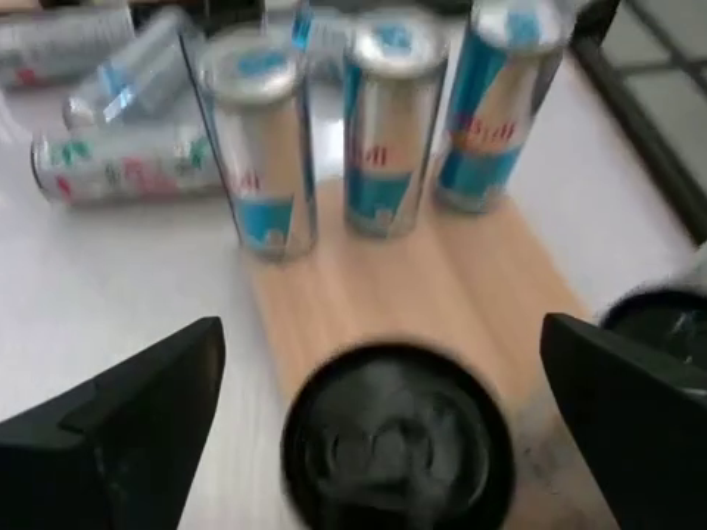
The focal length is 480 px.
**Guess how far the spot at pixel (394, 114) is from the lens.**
Depth: 24.5 cm.

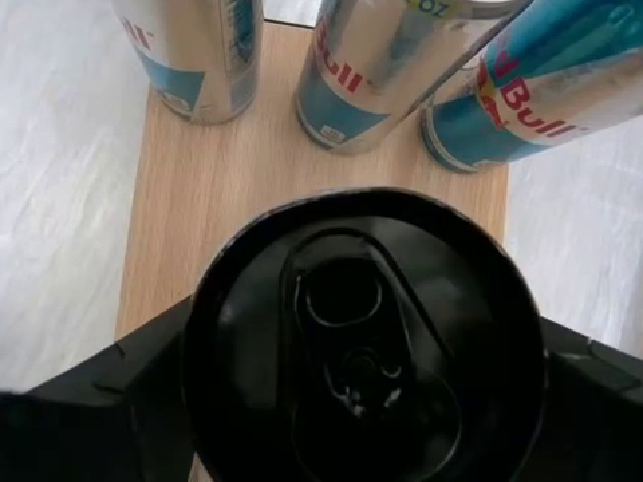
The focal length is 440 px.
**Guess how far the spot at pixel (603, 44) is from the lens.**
Depth: 12.3 cm.

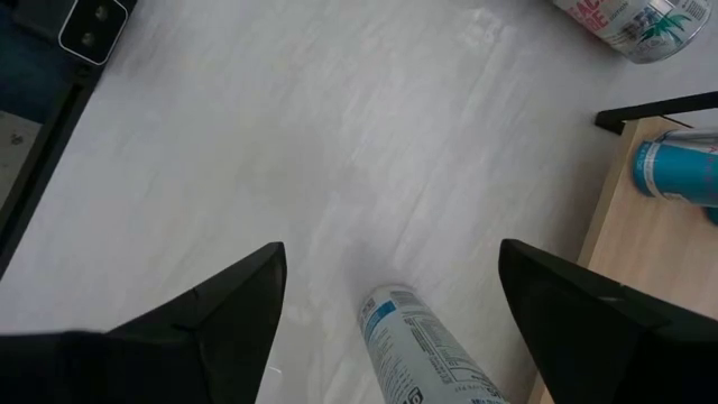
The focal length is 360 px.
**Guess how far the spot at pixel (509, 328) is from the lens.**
Depth: 32.8 cm.

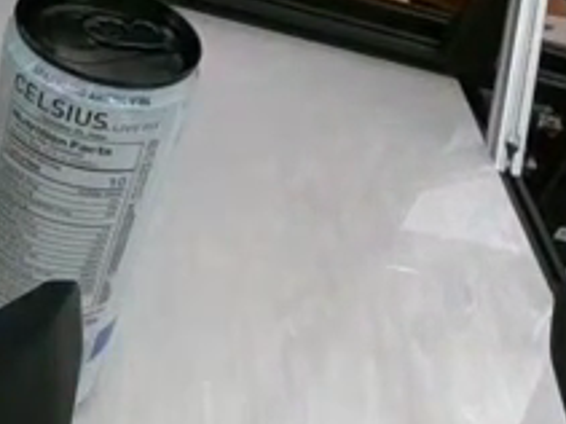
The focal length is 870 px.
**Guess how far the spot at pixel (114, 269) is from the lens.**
Depth: 27.1 cm.

